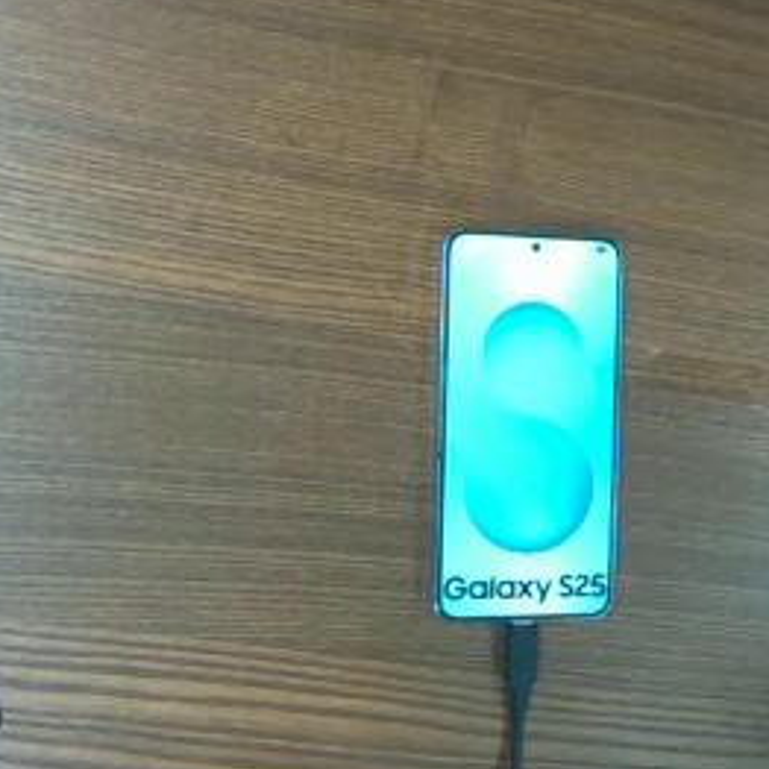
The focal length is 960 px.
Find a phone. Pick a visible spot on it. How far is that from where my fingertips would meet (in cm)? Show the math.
Where the fingertips would meet: pixel (435, 732), depth ≈ 9.5 cm
Phone: pixel (532, 286), depth ≈ 35.7 cm
Ahead = object depth − fingertip depth = 35.7 − 9.5 = 26.2 cm
Right of the fingertips ≈ 3.4 cm
Down from the fingertips ≈ -7.5 cm
Straight-line distance = √(ahead² + right² + down²) = √(26.2² + 3.4² + (-7.5)²) = 27.5 cm
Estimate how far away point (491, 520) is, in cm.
35.7
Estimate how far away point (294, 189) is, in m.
0.34
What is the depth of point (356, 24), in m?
0.35
